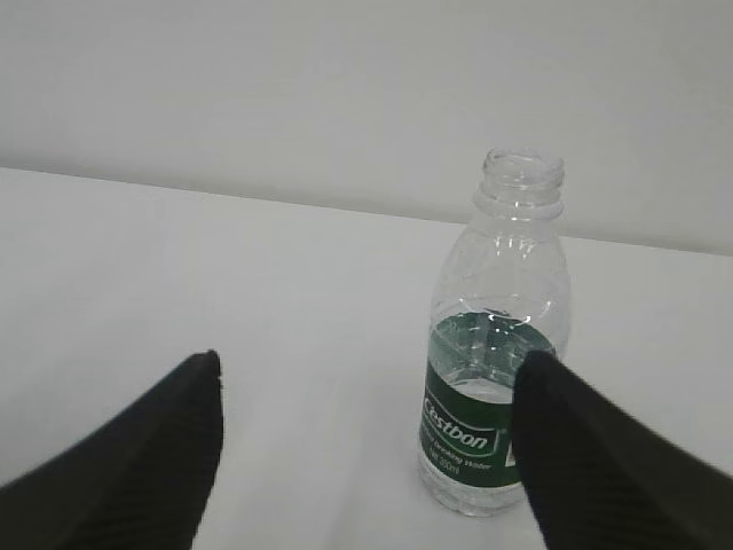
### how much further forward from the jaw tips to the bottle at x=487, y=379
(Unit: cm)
Around 8.1 cm forward.

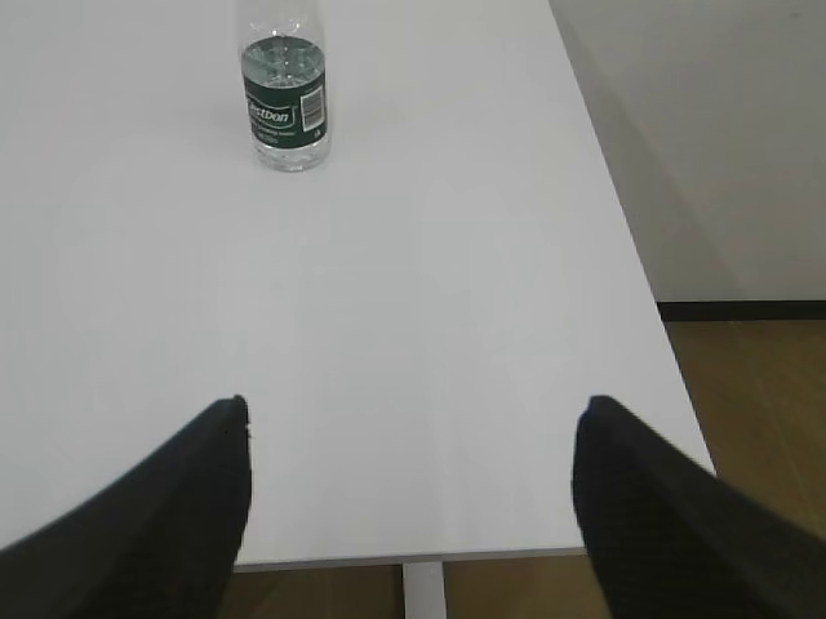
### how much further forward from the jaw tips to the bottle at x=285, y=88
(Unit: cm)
Around 33.1 cm forward.

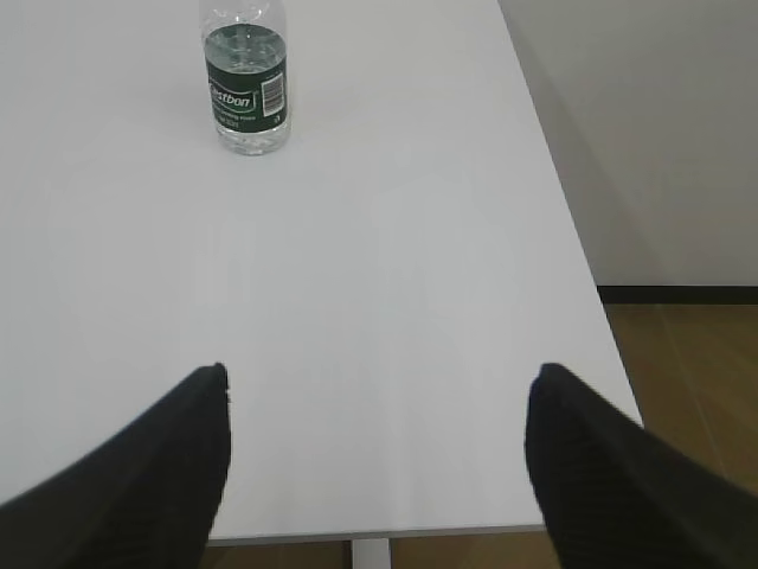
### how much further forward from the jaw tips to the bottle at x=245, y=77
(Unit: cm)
Around 31.2 cm forward.

